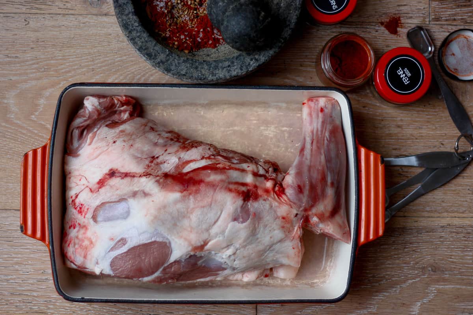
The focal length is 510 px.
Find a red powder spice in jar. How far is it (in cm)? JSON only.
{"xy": [345, 62], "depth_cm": 48.3}
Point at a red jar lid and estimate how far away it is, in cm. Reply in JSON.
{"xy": [402, 75], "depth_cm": 48.5}
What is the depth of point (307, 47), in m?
0.504
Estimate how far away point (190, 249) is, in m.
0.426
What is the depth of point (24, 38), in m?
0.495
